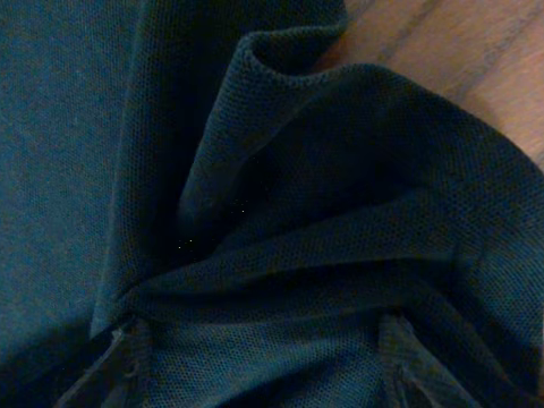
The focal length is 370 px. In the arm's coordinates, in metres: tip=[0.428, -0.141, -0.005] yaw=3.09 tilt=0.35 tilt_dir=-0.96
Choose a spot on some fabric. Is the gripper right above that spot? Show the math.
Fabric: pixel (194, 186)
Spot straight below the gripper: (262, 337)
Gap right in the picture ~ -0.017 m
Gap up in the picture ~ 0.039 m
Picture right, in the arm's axes = (cos(yaw), sin(yaw)) = (cos(3.09), sin(3.09)) = (-0.999, 0.052)
Picture up, in the arm's axes = (-sin(yaw), cos(yaw)) = (-0.052, -0.999)
Move = gap right * picture right + gap up * picture up = -0.017 * (-0.999, 0.052) + 0.039 * (-0.052, -0.999) = (0.015, -0.040) m
Goal = tip + move = (0.428, -0.141) + (0.015, -0.040) = (0.443, -0.181) m
Distance to move = sqrt(0.015**2 + (-0.040)**2) = 0.043 m
Lined up (within 0.02 m)? 0.043 >= 0.02, so no
